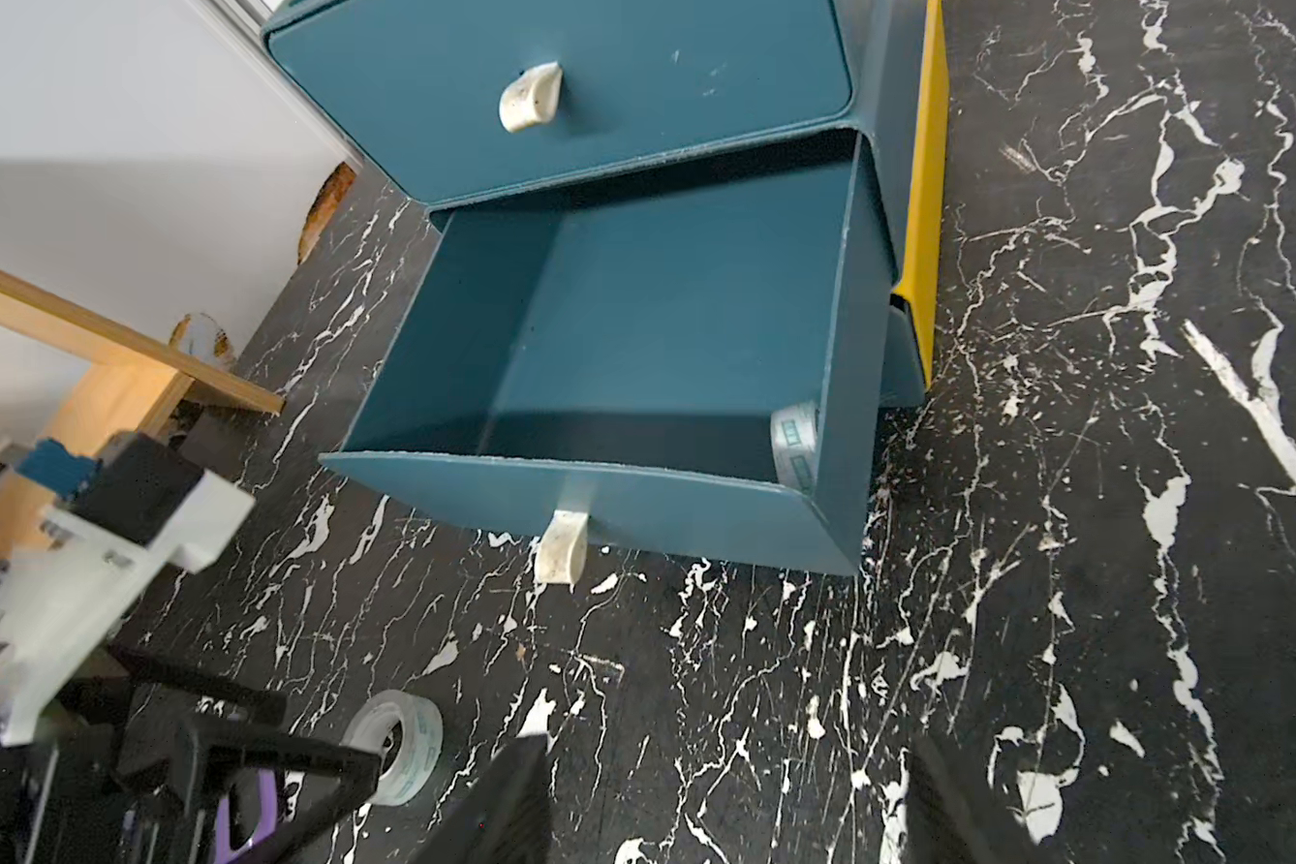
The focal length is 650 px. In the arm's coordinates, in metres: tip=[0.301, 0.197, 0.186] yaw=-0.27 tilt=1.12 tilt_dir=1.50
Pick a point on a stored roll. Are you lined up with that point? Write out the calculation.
Stored roll: at (793, 440)
Spot straight below the gripper: (925, 842)
Gap right in the picture ≈ -0.005 m
Gap up in the picture ≈ 0.085 m
Picture right, in the arm's axes = (cos(yaw), sin(yaw)) = (cos(-0.27), sin(-0.27)) = (0.964, -0.267)
Picture up, in the arm's axes = (-sin(yaw), cos(yaw)) = (0.267, 0.964)
Move = gap right × picture right + gap up × picture up = -0.005 × (0.964, -0.267) + 0.085 × (0.267, 0.964) = (0.018, 0.083) m
Target = tip + move = (0.301, 0.197) + (0.018, 0.083) = (0.319, 0.280) m
Length of the move = √(0.018² + 0.083²) = 0.085 m
Lined up (within 0.02 m)? 0.085 ≥ 0.02, so no
